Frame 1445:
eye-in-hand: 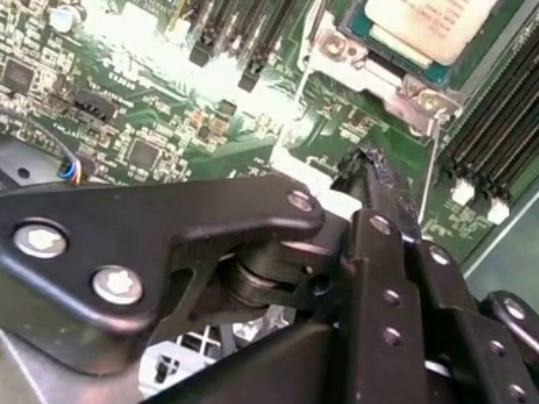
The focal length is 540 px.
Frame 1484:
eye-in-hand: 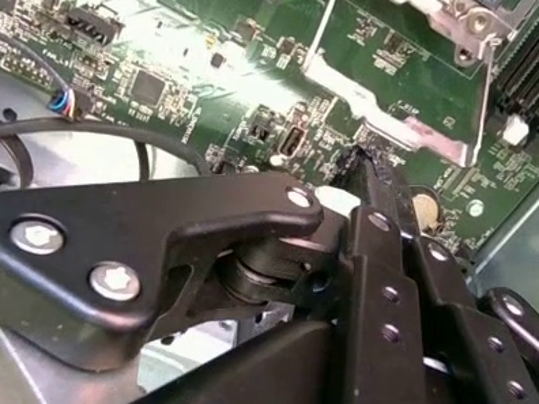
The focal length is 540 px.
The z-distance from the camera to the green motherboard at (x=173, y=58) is 0.22 m.
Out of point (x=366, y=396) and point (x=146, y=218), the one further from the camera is point (x=146, y=218).
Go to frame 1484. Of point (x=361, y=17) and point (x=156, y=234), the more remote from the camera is point (x=361, y=17).
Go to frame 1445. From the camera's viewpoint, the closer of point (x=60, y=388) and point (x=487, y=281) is point (x=60, y=388).
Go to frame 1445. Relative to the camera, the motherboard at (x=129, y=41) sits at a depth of 0.23 m.
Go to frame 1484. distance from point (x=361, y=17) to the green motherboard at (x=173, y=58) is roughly 0.07 m
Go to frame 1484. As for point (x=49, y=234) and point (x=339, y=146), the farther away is point (x=339, y=146).
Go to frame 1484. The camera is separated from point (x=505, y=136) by 0.20 m.
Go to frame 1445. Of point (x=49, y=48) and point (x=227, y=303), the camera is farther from point (x=49, y=48).
